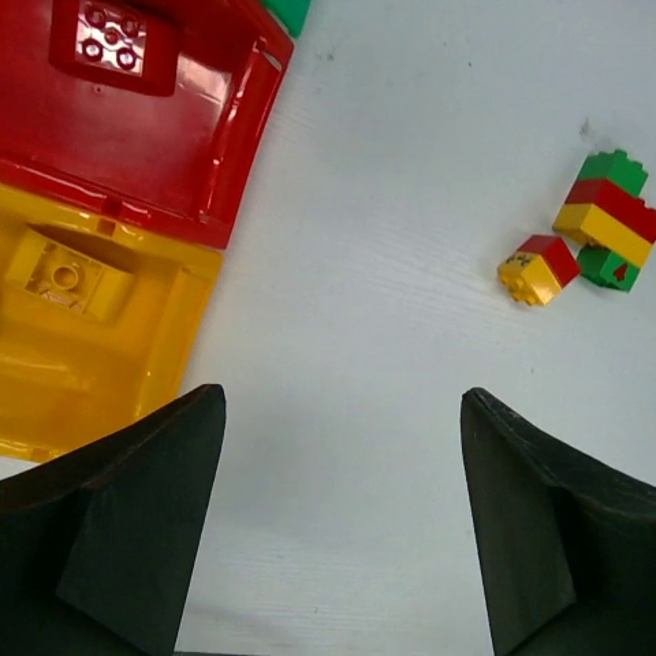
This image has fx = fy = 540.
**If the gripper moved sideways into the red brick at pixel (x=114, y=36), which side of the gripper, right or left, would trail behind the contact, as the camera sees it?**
right

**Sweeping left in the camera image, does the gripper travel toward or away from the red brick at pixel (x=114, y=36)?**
toward

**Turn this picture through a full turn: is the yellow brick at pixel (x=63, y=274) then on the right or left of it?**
left

